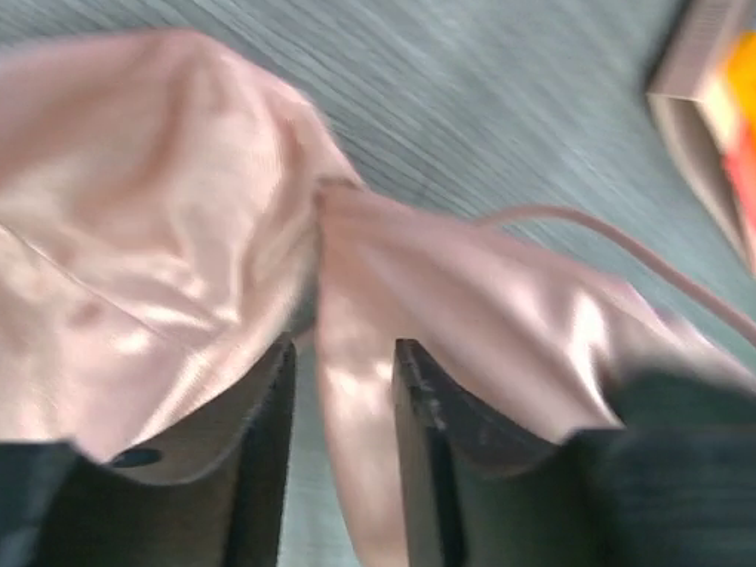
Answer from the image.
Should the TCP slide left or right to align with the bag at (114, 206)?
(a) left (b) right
a
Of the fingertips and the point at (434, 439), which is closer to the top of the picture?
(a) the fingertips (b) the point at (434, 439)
a
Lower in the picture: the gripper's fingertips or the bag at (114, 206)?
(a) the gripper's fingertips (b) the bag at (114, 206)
a
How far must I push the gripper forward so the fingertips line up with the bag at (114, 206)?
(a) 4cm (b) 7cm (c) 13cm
a
